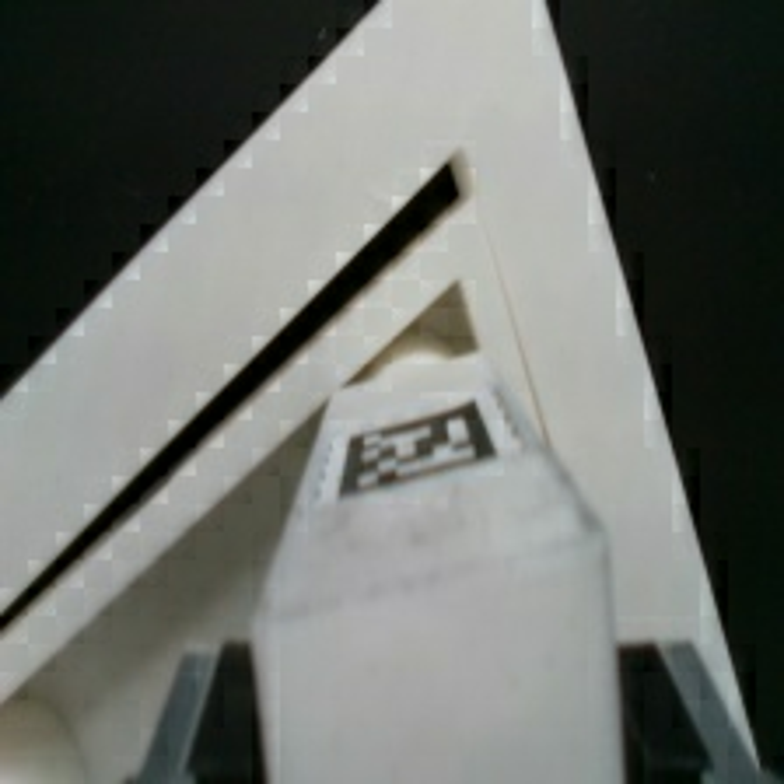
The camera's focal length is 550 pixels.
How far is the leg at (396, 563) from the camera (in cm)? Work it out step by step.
Physical size ≈ 3.0 cm
Opposite edges: (274, 563), (607, 563)
Size in the image = 607 − 274 = 333 px
Distance = focal length × physical size / size in the image = 550 × 3.0 / 333 = 5.0 cm
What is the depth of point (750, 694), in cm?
14.4
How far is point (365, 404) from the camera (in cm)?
8.7
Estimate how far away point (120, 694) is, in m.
0.142
